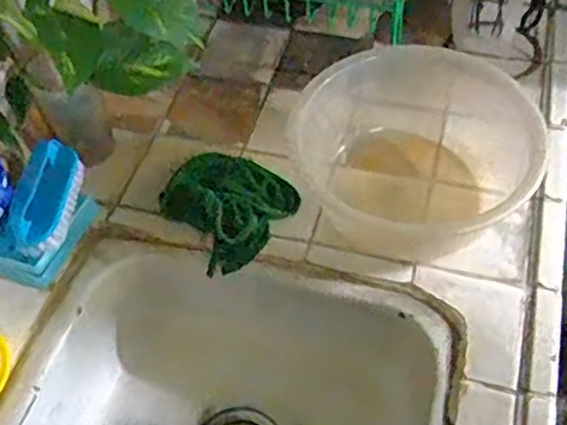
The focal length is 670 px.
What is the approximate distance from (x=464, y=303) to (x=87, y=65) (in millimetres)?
433

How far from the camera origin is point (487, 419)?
0.57m

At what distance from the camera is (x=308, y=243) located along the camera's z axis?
0.69 meters

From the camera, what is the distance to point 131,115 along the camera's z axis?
808 mm

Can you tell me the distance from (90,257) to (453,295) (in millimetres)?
366

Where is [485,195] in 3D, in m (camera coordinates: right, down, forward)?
(0.218, -0.019, 0.715)

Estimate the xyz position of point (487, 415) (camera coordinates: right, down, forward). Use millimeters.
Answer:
(175, 175, 572)

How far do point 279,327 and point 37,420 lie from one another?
24.8cm

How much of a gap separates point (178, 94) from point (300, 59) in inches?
7.34

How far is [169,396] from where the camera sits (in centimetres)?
73.7

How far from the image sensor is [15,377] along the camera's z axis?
0.62 metres

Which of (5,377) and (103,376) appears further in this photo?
(103,376)

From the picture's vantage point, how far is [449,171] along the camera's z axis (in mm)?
738

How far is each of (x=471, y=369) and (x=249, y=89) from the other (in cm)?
42.9

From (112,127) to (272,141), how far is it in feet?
0.62

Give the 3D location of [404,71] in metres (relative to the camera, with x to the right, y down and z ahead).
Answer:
(0.134, -0.157, 0.744)

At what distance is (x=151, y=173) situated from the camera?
0.78m

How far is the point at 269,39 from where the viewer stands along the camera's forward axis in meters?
0.88

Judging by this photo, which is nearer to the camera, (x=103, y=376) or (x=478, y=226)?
(x=478, y=226)

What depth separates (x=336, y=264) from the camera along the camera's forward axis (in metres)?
0.67

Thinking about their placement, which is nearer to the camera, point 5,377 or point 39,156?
point 5,377
